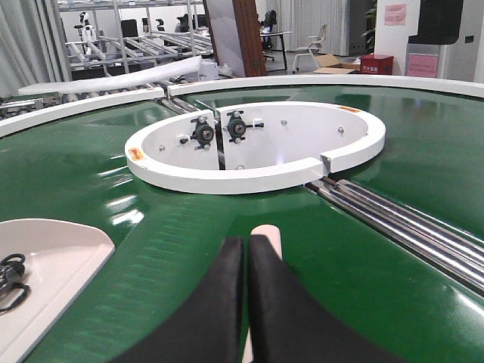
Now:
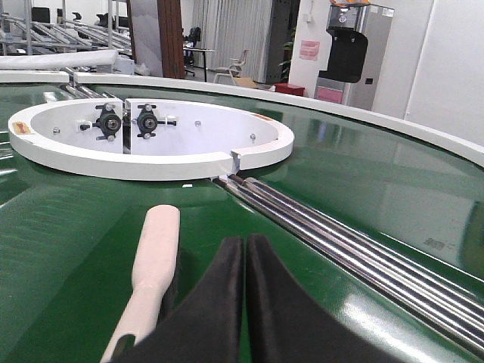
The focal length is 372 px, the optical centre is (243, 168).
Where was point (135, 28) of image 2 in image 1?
[214, 30]
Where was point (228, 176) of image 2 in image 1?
[320, 179]
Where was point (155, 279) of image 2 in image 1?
hidden
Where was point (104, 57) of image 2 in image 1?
[190, 65]
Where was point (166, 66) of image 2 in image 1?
[247, 63]
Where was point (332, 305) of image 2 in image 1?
[438, 318]
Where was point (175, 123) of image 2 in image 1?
[262, 125]
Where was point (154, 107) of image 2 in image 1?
[241, 113]
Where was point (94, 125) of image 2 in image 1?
[191, 137]
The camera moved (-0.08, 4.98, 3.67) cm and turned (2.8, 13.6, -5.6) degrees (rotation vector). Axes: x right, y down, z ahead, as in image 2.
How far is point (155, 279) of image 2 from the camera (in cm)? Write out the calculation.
Same point in image 1: hidden, so can't triangulate
Depth ≈ 29.4 cm
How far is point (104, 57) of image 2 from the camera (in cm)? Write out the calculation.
Same point in image 1: (190, 65)
Lens distortion: small
Without the rotation = (190, 65) rotated by (-2.8, -13.6, 5.6) degrees = (107, 69)
Shift in y = 69 − 57 = 12 px
Pixels from centre = 69 − 168 = -99 px
Depth = (focal length × move down − pixels from centre × move ahead) / shift = (372 × 4.98 − (-99) × 3.67) / 12 = (1852.56 − (-363.33)) / 12 = 2215.89 / 12 = 184.7 cm
